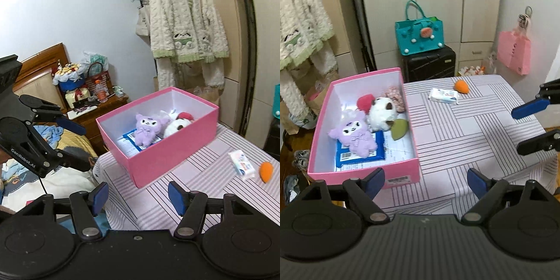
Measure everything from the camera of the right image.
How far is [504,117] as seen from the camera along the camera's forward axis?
0.436 m

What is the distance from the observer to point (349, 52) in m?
1.033

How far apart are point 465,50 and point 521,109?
1.244m

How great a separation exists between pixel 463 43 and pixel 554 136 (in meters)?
1.288

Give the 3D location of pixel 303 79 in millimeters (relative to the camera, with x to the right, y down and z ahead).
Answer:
(-986, -496, 1020)

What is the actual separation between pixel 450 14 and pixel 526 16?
21.49 inches

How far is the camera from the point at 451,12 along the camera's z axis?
867 millimetres

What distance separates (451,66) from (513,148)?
0.844 meters

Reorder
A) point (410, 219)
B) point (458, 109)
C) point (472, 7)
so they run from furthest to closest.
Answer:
point (472, 7)
point (458, 109)
point (410, 219)

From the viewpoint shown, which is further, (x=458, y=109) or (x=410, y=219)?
(x=458, y=109)

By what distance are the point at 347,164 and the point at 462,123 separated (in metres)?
0.316

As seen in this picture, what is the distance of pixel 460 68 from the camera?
4.350 ft

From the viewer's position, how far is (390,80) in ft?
1.415

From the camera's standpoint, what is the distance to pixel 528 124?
1.364 feet

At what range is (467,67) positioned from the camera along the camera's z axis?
1.328 m

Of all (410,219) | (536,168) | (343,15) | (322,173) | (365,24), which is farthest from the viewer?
(343,15)

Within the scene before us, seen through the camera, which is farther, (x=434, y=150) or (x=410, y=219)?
(x=434, y=150)

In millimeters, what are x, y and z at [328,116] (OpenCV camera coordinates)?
(-231, -57, 355)

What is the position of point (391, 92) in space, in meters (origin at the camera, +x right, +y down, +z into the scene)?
(-0.076, -0.126, 0.411)

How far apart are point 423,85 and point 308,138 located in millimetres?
1263

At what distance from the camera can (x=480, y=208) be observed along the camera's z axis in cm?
6.8

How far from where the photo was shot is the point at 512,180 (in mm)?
338

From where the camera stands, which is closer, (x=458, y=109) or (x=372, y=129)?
(x=372, y=129)
